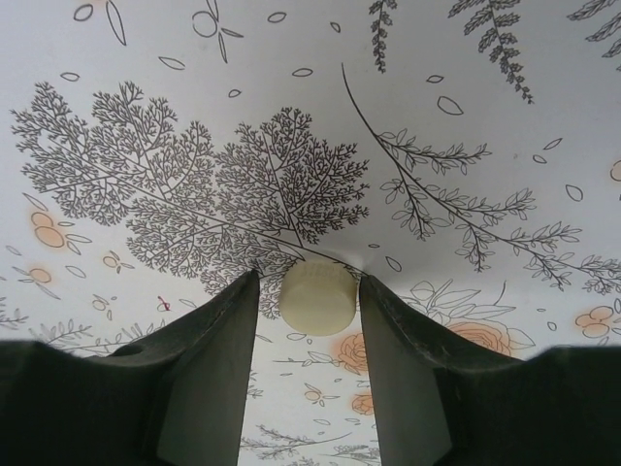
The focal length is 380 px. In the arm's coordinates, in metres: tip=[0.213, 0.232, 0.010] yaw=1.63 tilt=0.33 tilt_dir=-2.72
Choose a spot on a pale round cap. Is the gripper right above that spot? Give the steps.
Pale round cap: at (317, 291)
Going straight down, the gripper lands at: (307, 280)
Error right in the picture ~ 0.005 m
Error up in the picture ~ 0.004 m
Picture right, in the arm's axes = (cos(yaw), sin(yaw)) = (cos(1.63), sin(1.63)) = (-0.059, 0.998)
Picture up, in the arm's axes = (-sin(yaw), cos(yaw)) = (-0.998, -0.059)
Move = error right * picture right + error up * picture up = 0.005 * (-0.059, 0.998) + 0.004 * (-0.998, -0.059) = (-0.004, 0.005) m
Goal = tip + move = (0.213, 0.232) + (-0.004, 0.005) = (0.209, 0.237) m
Distance to move = sqrt((-0.004)**2 + 0.005**2) = 0.006 m
Lined up (within 0.02 m)? 0.006 < 0.02, so yes
